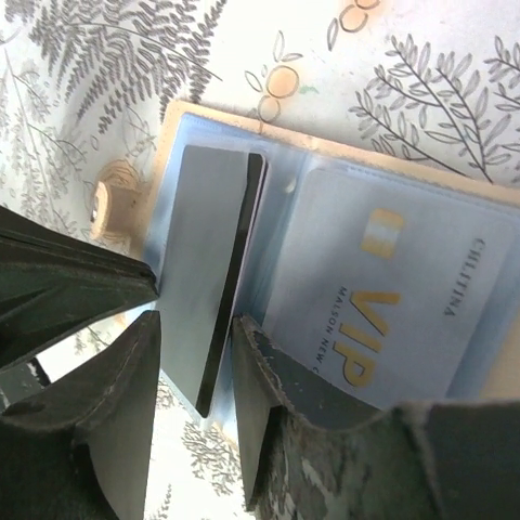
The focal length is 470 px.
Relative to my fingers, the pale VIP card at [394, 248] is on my right.
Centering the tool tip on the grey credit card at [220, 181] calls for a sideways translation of 0.4 inches right.
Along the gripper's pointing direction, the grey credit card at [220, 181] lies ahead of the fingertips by 1.9 inches.
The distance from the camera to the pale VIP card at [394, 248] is 4.7 inches.
